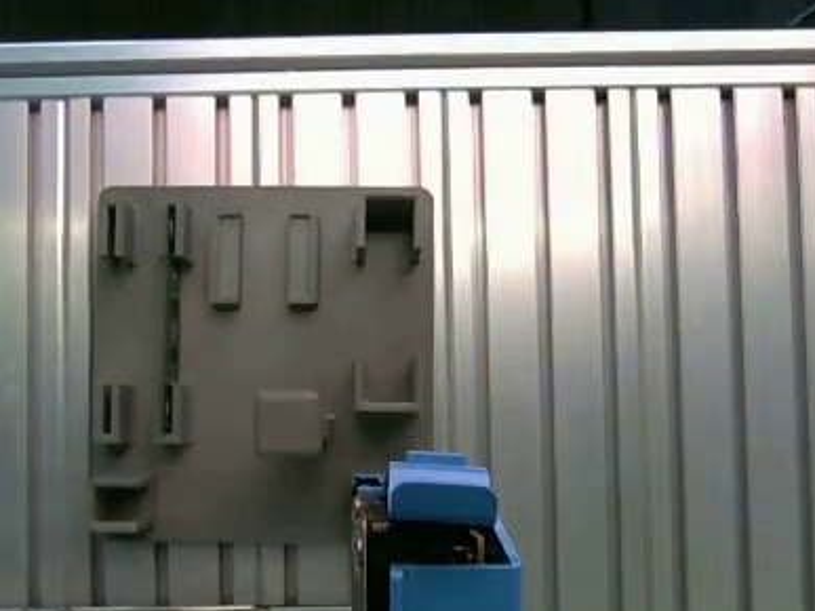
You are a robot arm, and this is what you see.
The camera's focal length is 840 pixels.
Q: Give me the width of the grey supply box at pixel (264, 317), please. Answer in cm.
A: approximately 20.5 cm
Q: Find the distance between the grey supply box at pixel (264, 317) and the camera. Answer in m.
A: approximately 0.507 m
